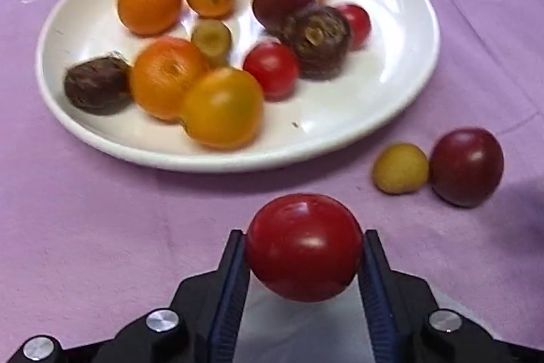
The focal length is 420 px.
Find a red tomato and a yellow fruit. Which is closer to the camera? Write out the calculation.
Red tomato: pixel (305, 247), depth ≈ 10.3 cm
Yellow fruit: pixel (399, 168), depth ≈ 19.5 cm
Depths: 10.3 < 19.5
Closer: red tomato
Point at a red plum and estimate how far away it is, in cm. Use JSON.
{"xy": [466, 166], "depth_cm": 18.4}
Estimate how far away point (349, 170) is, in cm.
21.3
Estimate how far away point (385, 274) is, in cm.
9.5
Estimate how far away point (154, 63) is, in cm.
19.9
